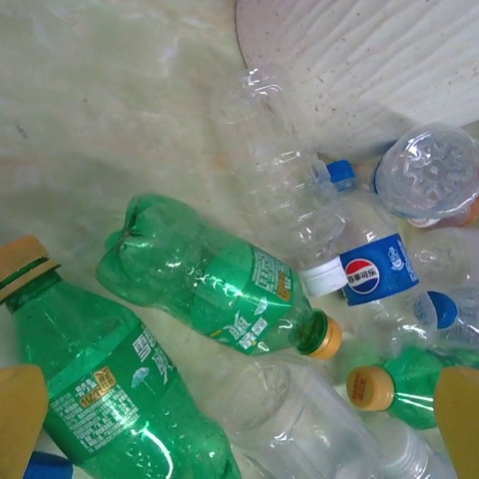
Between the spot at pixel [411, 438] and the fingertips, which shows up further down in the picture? The spot at pixel [411, 438].
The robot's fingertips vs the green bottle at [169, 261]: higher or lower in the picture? Lower.
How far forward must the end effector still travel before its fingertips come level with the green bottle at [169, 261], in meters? Roughly 0.10 meters.
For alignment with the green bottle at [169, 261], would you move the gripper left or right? Left.
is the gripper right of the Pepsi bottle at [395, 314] Nope.
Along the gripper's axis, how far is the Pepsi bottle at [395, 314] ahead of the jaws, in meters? Roughly 0.16 meters.
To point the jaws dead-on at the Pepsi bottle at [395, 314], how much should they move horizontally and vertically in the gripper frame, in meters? Right by 0.11 meters; down by 0.12 meters.
